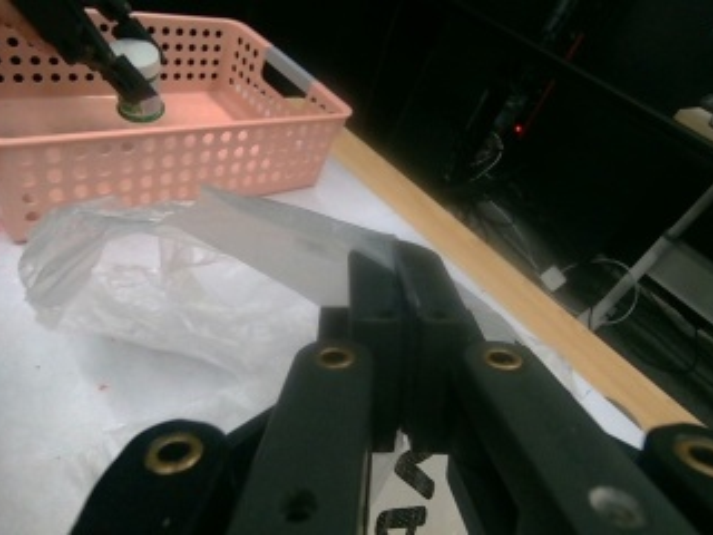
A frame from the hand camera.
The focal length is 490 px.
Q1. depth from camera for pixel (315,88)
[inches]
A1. 18.1 in.

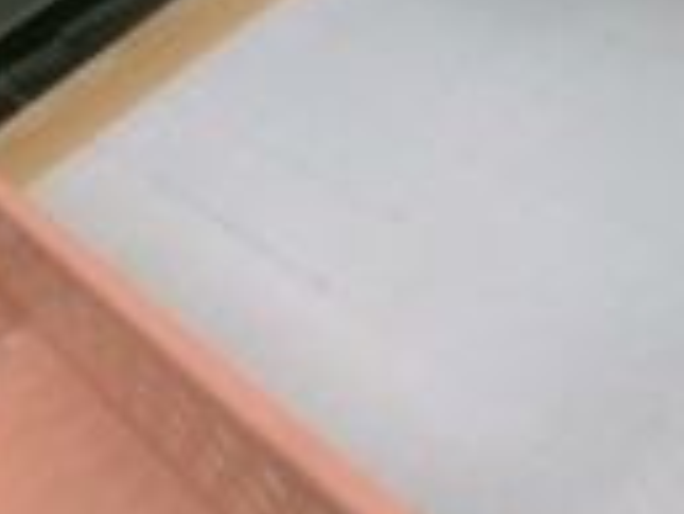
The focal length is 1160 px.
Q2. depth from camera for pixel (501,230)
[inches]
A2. 12.2 in.

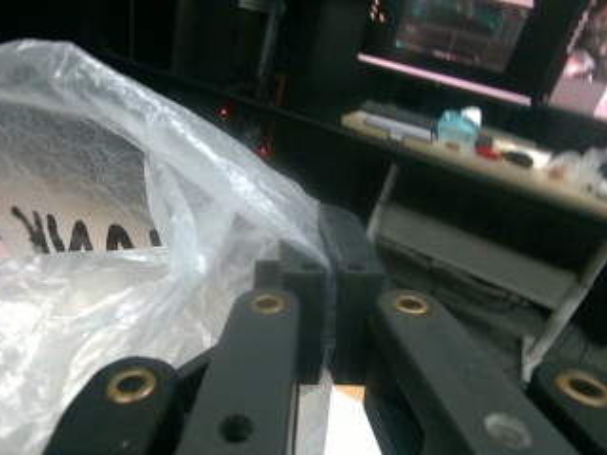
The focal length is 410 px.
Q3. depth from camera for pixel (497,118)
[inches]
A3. 57.1 in.

